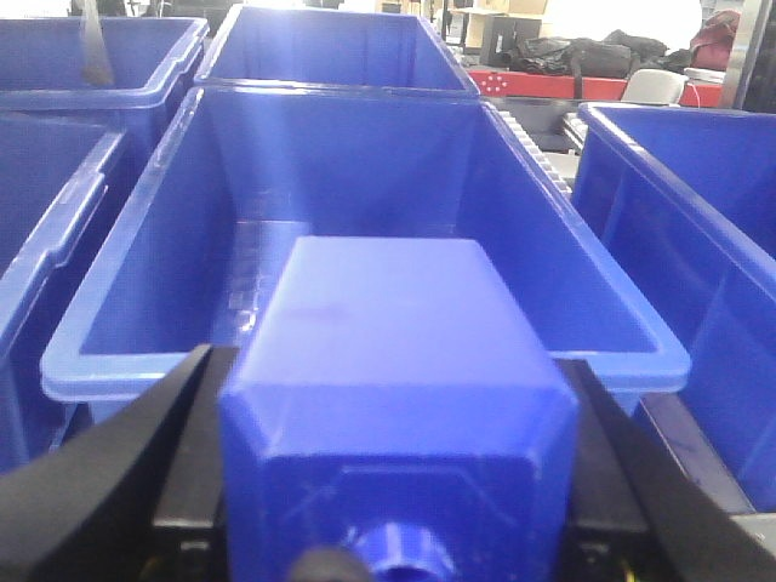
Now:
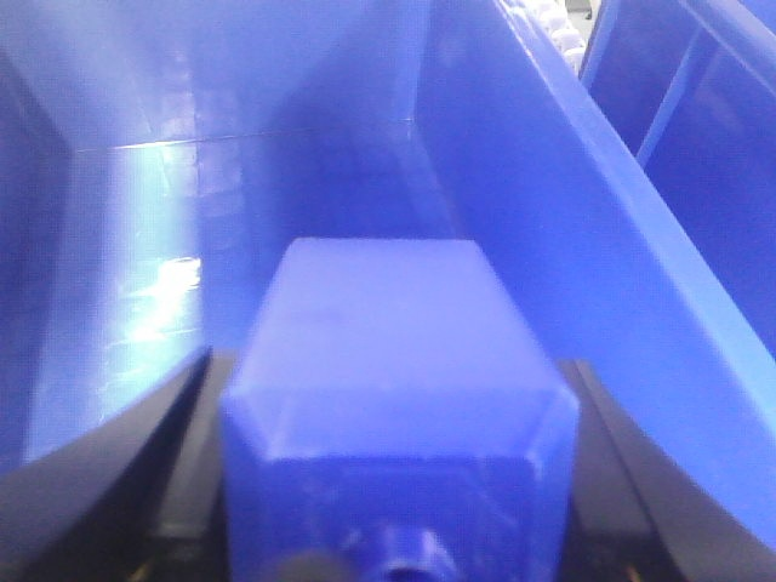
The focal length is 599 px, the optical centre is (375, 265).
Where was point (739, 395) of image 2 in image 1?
[601, 286]
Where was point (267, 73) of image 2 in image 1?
[366, 183]
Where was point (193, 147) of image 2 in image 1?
[312, 225]
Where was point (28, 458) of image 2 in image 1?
hidden
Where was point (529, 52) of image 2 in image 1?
[520, 162]
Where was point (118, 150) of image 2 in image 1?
[265, 222]
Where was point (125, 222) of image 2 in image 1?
[268, 258]
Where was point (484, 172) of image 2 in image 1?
[496, 238]
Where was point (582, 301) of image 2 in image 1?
[543, 283]
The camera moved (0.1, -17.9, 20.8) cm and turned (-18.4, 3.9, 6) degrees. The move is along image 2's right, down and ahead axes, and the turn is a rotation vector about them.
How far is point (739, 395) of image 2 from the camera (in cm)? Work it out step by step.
Match in image 1: (601, 286)
Lens distortion: small
With the camera's turn undone = (601, 286) rotated by (18.4, -3.9, -6) degrees = (555, 68)
Disparity in y = 68 - 395 = -327 px
Pixels from centre = 68 - 265 = -197 px
Depth = (focal length × move down - pixels from centre × move ahead) / disparity = (599 × (-17.9) - (-197) × 20.8) / (-327) = (-10722.1 - (-4097.6)) / (-327) = -6624.5 / (-327) = 20.3 cm
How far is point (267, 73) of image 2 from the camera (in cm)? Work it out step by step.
Match in image 1: (366, 183)
Lens distortion: small
With the camera's turn undone = (366, 183) rotated by (18.4, -3.9, -6) degrees = (301, -26)
Disparity in y = -26 - 73 = -99 px
Pixels from centre = -26 - 265 = -291 px
Depth = (focal length × move down - pixels from centre × move ahead) / disparity = (599 × (-17.9) - (-291) × 20.8) / (-99) = (-10722.1 - (-6052.8)) / (-99) = -4669.3 / (-99) = 47.2 cm
